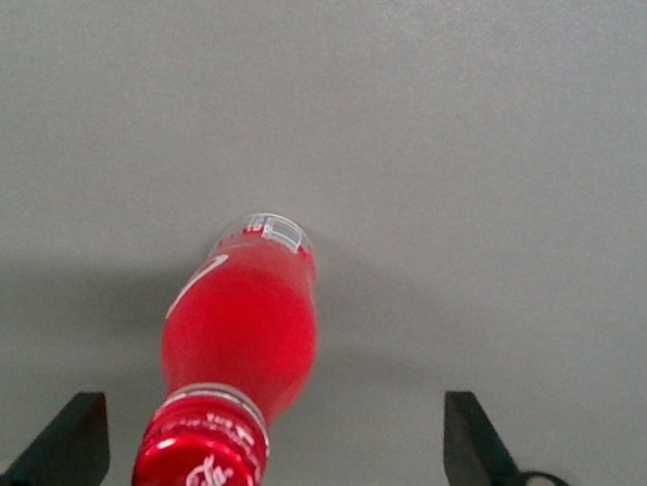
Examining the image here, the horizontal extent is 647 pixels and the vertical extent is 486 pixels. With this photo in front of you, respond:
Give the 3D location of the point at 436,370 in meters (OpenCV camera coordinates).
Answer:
(0.060, 0.068, 0.315)

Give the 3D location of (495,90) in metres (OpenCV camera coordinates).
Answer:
(0.086, -0.076, 0.284)

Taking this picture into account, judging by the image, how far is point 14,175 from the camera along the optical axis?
280 mm

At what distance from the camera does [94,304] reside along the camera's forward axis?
29.6cm

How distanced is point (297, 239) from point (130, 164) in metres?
0.09

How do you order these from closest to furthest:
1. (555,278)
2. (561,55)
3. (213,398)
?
1. (213,398)
2. (561,55)
3. (555,278)

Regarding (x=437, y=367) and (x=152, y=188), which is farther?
(x=437, y=367)

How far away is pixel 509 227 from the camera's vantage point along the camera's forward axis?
30.0 cm

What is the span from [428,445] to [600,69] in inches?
8.53

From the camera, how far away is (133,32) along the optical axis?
268 mm

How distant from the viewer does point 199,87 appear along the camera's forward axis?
276 mm

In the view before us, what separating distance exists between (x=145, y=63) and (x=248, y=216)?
90 mm

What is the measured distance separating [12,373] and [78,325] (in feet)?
0.15

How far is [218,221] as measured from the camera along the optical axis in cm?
29.0

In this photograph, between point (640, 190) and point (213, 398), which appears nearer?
point (213, 398)

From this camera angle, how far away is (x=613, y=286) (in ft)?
1.02

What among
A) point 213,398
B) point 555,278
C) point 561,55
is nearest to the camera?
point 213,398

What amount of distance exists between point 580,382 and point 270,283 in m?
0.22

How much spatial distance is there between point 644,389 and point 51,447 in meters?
0.31

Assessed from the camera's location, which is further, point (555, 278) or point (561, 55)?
point (555, 278)

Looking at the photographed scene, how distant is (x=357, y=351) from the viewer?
0.31 meters

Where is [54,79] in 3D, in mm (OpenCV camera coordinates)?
(-131, -80, 271)

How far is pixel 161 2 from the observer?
26.6 centimetres
